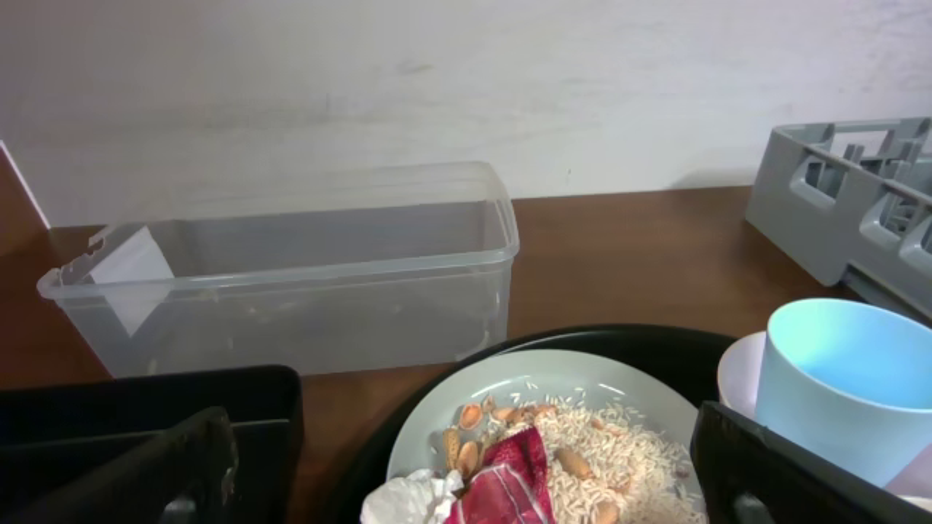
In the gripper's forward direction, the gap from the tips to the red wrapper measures 74 millimeters.
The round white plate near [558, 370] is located 239 millimeters from the end effector's fingertips.
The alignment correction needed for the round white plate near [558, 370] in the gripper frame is 62 millimeters right and 136 millimeters down.
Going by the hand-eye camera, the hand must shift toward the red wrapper down.
